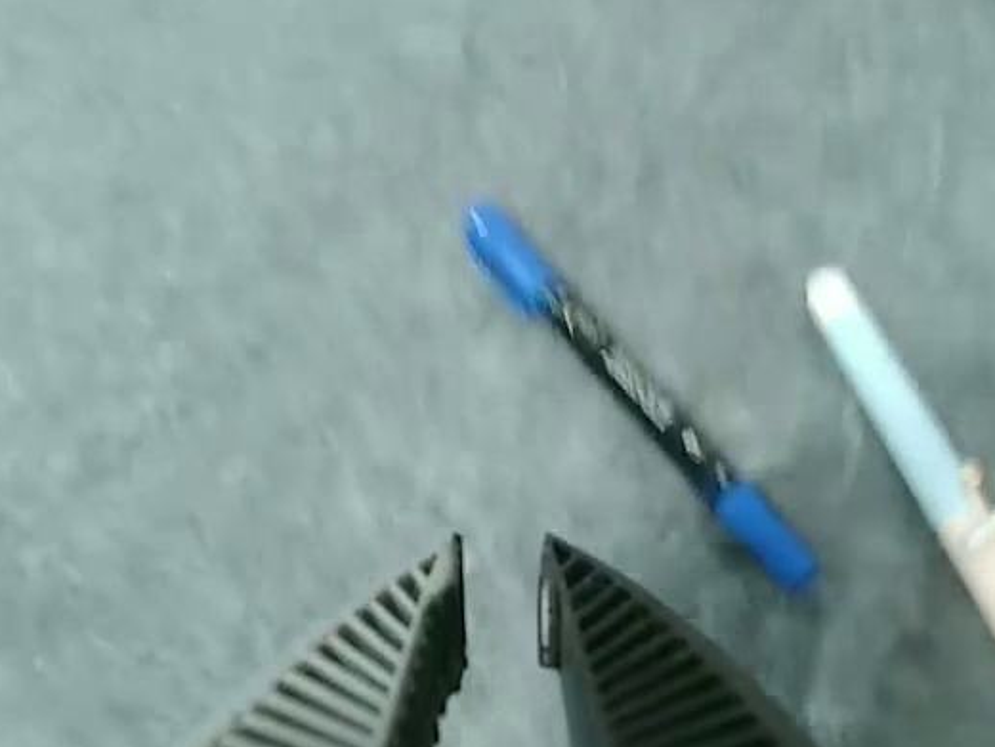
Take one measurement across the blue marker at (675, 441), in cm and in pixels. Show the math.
Actual size ≈ 13.0 cm
Edges: (467, 211), (808, 588)
Size in pixels = √((808 - 467)² + (588 - 211)²) = 508 px
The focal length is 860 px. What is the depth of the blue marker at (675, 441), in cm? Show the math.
Depth = focal length × actual size / size in pixels = 860 × 13.0 / 508 = 22.0 cm
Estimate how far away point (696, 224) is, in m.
0.23
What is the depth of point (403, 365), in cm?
23.4
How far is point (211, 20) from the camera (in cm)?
29.8
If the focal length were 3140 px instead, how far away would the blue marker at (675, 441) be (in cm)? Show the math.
Depth = focal length × actual size / size in pixels = 3140 × 13.0 / 508 = 80.4 cm
